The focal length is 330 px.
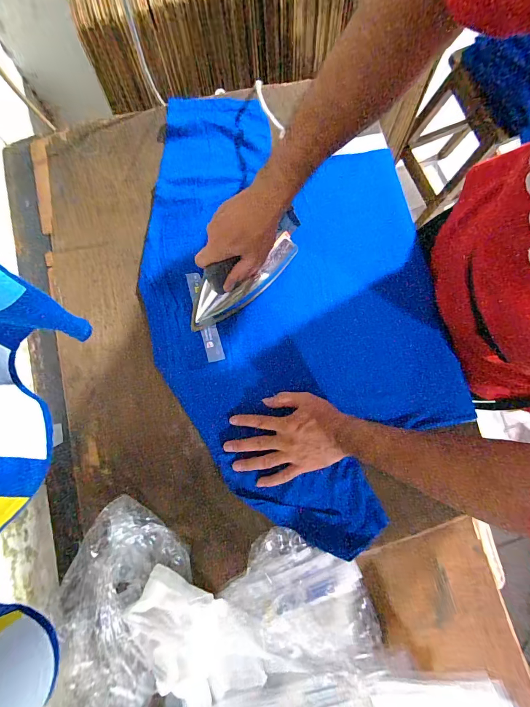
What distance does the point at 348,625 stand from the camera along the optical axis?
44.6 cm

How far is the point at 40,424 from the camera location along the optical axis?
25.6 centimetres

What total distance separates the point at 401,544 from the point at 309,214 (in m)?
0.538

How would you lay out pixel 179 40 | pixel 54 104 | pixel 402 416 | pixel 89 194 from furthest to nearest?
pixel 54 104 > pixel 179 40 > pixel 89 194 > pixel 402 416

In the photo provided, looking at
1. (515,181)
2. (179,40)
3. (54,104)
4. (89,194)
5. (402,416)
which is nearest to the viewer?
(515,181)

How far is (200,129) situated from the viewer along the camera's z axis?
0.575 meters

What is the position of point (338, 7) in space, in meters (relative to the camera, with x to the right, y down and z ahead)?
(0.149, -0.695, 0.661)

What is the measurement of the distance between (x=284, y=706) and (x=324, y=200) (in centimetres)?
74.0

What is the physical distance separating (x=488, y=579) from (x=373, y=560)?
178 mm

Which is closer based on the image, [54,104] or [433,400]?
[433,400]

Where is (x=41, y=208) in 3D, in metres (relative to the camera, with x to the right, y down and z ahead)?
(-0.375, -0.243, 0.551)

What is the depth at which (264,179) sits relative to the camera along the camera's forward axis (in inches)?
14.68

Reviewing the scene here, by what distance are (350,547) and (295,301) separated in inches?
14.62

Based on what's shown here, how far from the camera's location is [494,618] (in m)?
0.482

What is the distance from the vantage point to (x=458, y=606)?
479 mm

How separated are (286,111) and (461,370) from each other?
559mm

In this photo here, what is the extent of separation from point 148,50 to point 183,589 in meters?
0.931

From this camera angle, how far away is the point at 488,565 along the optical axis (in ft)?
1.603

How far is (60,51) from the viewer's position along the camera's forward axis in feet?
2.354

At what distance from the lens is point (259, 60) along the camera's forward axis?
2.370 ft

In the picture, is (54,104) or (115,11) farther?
(54,104)

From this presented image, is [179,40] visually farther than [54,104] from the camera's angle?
No

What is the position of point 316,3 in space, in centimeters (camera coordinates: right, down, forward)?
(10.1, -68.8, 64.6)
